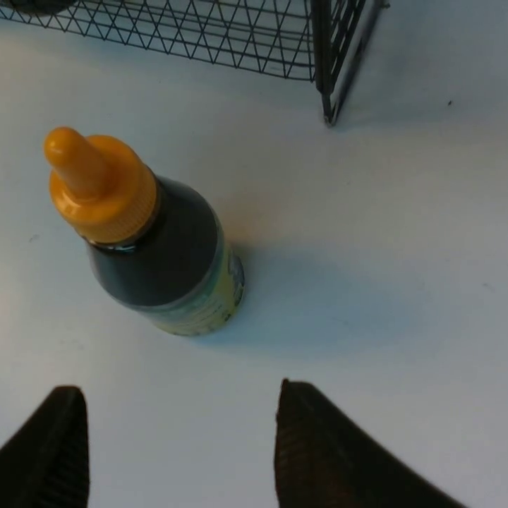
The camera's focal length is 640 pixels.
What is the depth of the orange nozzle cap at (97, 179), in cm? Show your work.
Physical size ~ 3.2 cm
Opposite edges: (61, 216), (129, 148)
Size in the image = sqrt((129 - 61)**2 + (216 - 148)**2) = 96 px
Depth = focal length * physical size / size in the image = 640 * 3.2 / 96 = 21.3 cm
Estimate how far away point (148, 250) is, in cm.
24.1
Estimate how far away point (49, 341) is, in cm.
38.5
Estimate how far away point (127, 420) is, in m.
0.36
